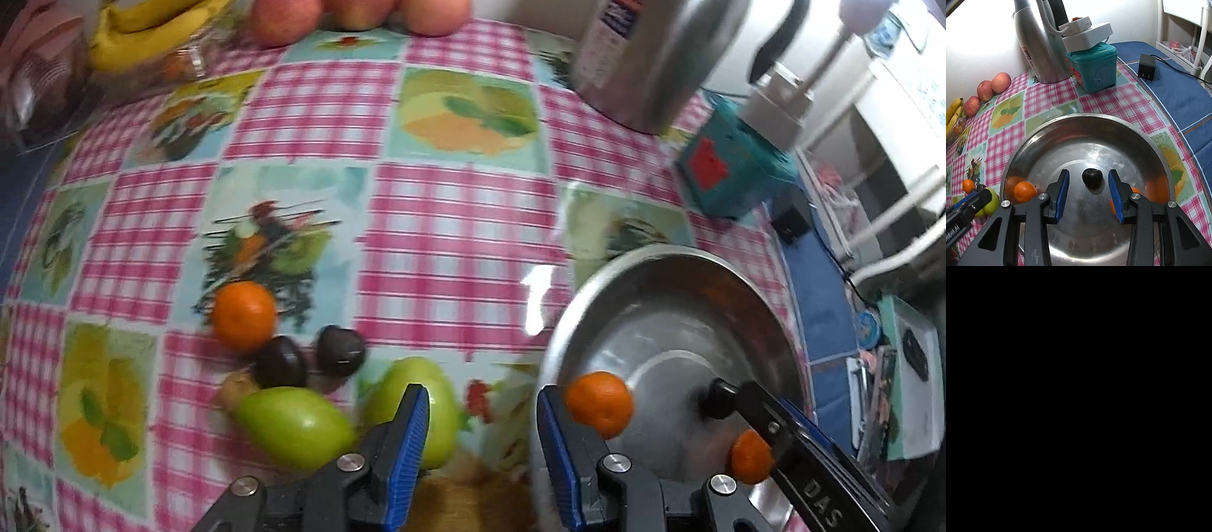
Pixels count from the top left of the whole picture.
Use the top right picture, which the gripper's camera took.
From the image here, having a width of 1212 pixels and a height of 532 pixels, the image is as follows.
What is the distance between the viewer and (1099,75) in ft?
0.671

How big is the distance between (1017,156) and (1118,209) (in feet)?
0.520

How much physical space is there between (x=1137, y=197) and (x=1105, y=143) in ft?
0.365

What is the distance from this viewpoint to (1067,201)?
0.498 ft

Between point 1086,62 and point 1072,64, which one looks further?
point 1072,64

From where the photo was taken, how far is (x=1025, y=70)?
0.383m

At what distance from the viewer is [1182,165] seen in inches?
5.19

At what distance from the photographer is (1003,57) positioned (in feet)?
1.036

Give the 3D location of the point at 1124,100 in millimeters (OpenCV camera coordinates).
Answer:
(84, -62, 215)

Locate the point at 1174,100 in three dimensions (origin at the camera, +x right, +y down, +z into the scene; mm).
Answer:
(186, -68, 190)

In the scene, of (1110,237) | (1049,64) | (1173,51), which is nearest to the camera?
(1110,237)

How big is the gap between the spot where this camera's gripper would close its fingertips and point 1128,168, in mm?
62

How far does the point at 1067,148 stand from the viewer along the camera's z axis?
0.189 meters

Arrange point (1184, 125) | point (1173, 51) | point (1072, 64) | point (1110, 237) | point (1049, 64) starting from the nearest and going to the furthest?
point (1110, 237)
point (1184, 125)
point (1072, 64)
point (1049, 64)
point (1173, 51)

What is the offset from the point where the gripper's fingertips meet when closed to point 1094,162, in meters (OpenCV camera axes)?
(0.011, -0.004, 0.045)

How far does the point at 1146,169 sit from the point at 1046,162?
0.474ft

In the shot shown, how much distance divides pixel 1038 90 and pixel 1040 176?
0.210 m

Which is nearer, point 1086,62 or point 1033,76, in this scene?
point 1086,62

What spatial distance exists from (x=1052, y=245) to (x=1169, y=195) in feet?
0.540

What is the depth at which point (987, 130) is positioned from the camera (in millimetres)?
270

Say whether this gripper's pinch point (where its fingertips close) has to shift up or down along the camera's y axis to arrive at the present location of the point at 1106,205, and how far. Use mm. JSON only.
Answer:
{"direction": "down", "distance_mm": 48}

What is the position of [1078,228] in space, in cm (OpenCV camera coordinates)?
(-0.3, 12.3, 12.9)

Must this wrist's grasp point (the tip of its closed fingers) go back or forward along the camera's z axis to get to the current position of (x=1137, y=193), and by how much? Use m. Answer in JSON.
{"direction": "back", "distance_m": 0.055}

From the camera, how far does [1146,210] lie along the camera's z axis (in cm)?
5.5

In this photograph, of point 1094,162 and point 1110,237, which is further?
point 1094,162

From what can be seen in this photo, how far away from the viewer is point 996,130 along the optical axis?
25.9 cm

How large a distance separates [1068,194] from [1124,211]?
0.361ft
